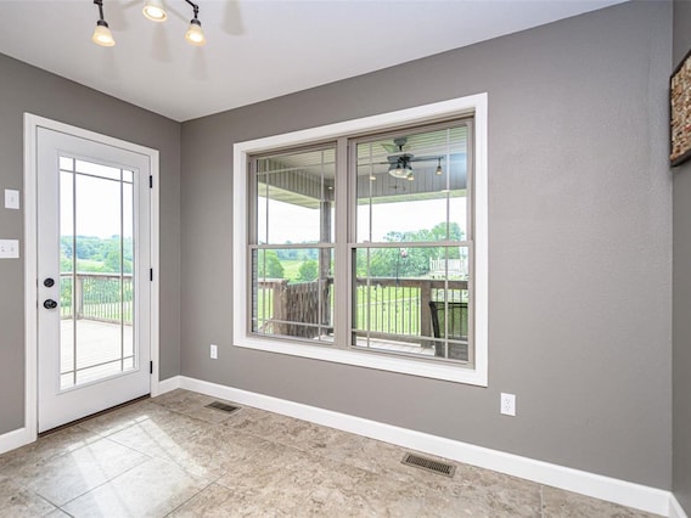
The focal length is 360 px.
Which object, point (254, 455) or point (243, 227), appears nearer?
point (254, 455)

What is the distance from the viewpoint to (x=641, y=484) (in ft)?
6.28

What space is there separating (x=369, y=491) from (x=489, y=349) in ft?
3.58

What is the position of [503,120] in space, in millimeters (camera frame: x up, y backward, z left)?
(847, -2244, -963)

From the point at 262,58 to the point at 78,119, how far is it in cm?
157

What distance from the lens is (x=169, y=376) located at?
350 cm

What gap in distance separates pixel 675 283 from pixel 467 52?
1753mm

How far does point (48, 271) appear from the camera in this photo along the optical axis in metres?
2.56

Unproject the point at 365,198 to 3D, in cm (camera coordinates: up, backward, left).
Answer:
(47, -280, -15)

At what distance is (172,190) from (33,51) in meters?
1.42

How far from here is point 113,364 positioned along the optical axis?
3033 millimetres

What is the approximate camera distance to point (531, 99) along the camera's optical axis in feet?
7.13

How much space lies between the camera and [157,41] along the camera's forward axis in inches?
89.3

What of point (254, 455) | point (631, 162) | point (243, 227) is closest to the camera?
point (631, 162)

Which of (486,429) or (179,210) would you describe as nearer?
(486,429)

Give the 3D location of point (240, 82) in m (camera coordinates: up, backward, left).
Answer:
(1.37, -2.78, 0.82)

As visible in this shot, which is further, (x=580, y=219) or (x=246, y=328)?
(x=246, y=328)

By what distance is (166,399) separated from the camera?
326 cm

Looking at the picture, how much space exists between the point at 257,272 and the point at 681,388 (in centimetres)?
295

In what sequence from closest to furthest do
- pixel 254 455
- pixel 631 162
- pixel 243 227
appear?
pixel 631 162
pixel 254 455
pixel 243 227

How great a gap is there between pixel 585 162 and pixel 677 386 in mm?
1220

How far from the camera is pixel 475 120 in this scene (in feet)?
7.76

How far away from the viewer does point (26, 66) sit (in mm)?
2463
